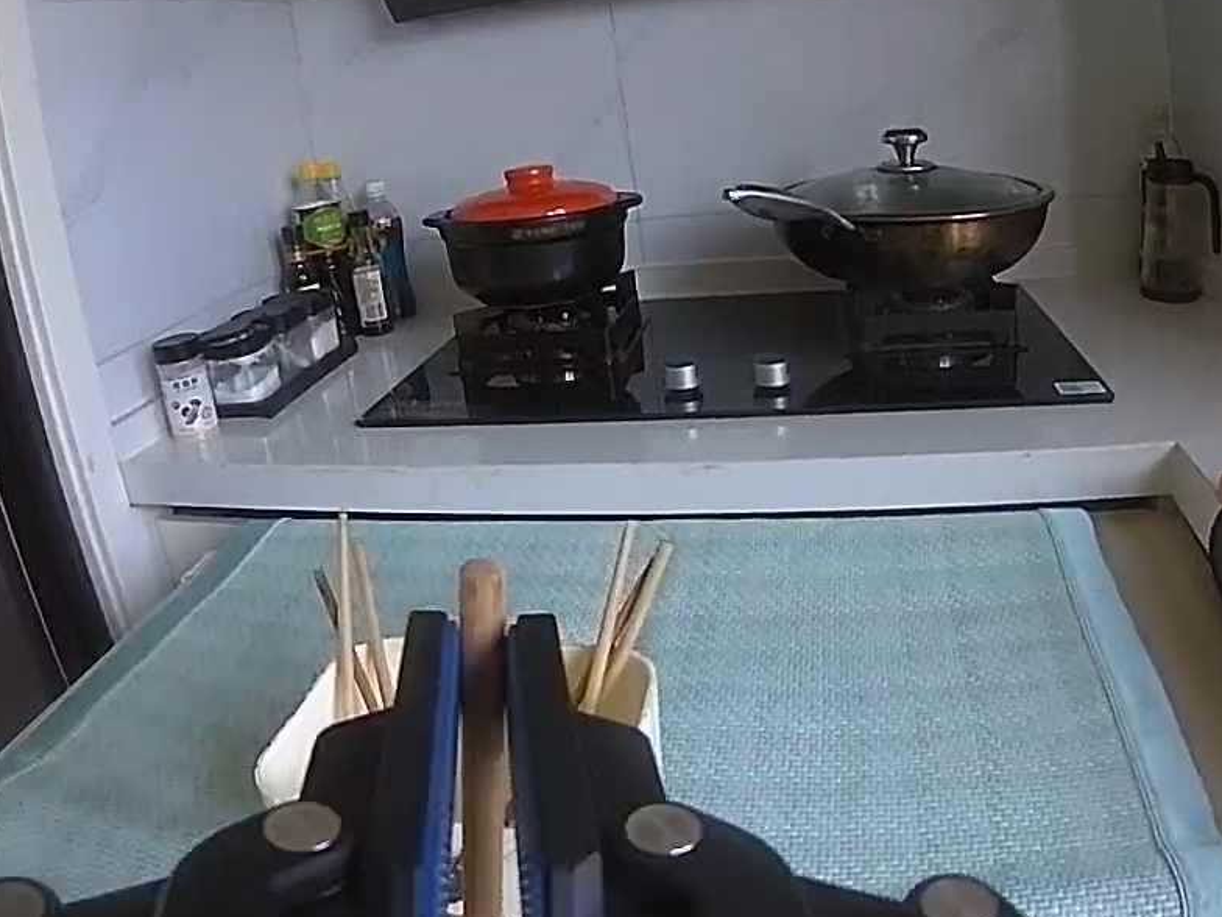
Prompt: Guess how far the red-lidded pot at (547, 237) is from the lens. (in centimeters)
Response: Around 101.2 centimeters.

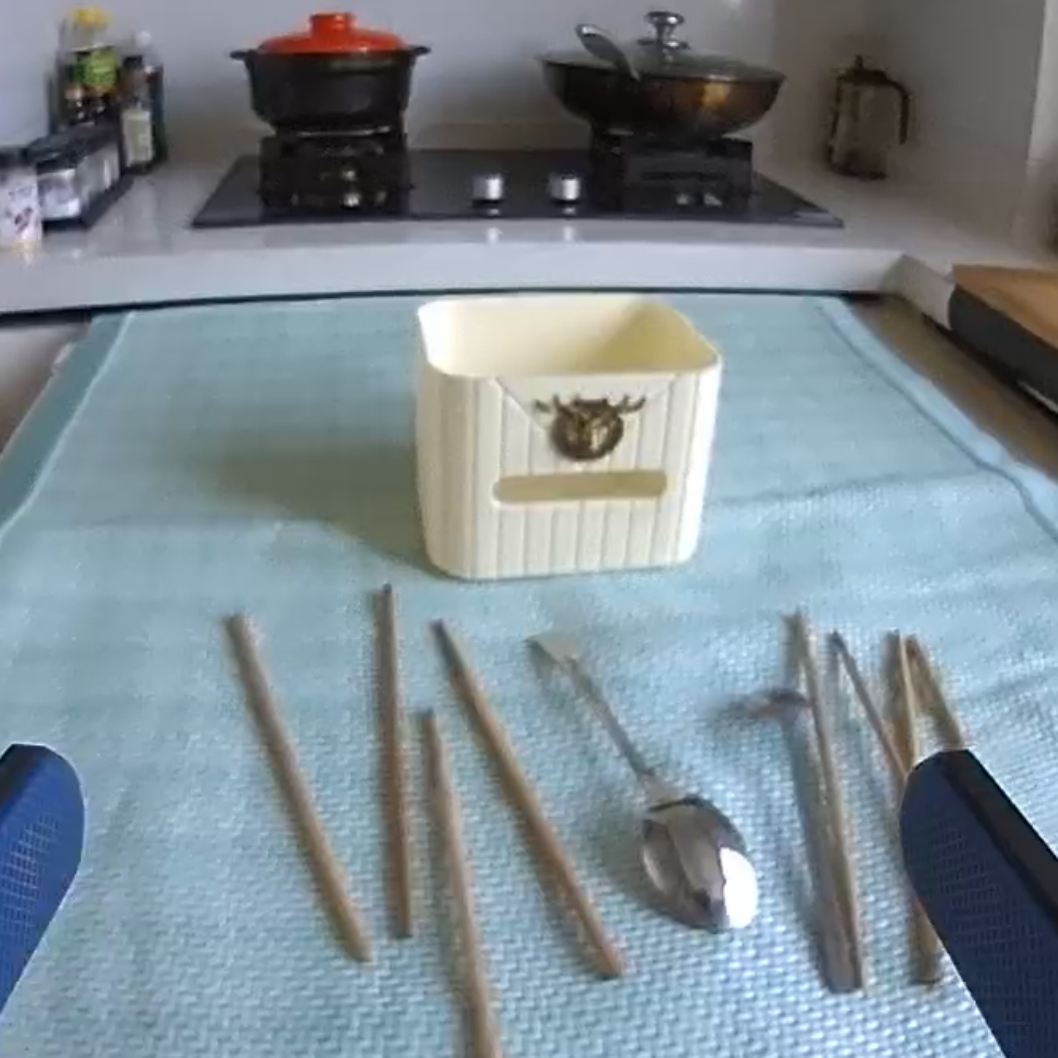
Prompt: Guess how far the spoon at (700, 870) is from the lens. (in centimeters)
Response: Around 35.4 centimeters.

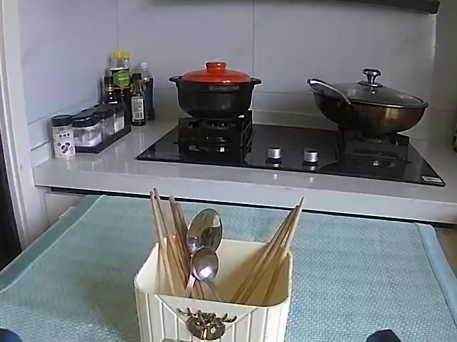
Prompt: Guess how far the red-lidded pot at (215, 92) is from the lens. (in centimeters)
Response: Around 102.4 centimeters.

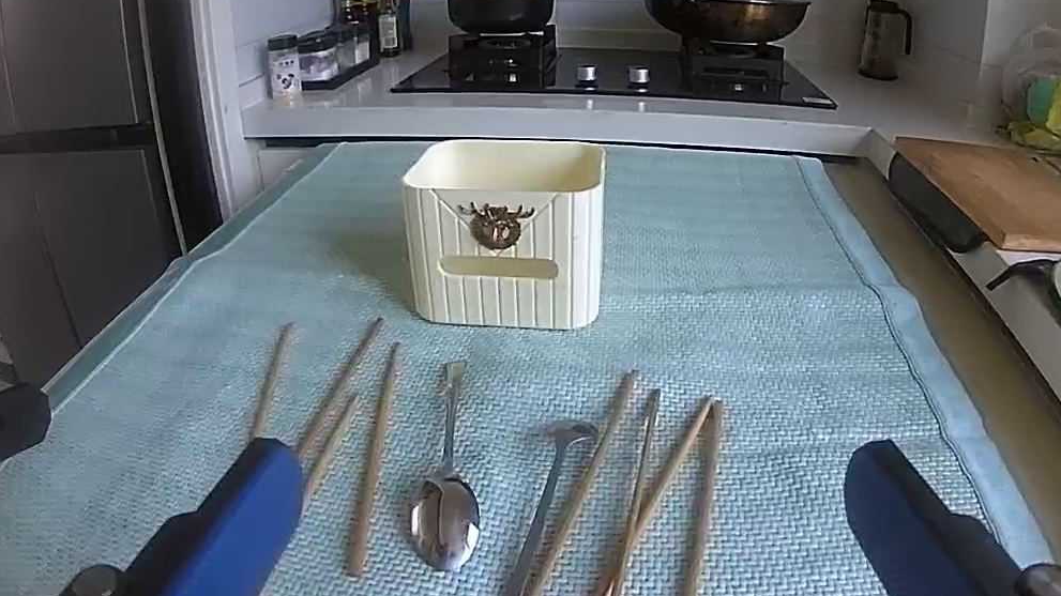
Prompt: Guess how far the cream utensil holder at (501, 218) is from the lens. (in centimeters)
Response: Around 50.5 centimeters.

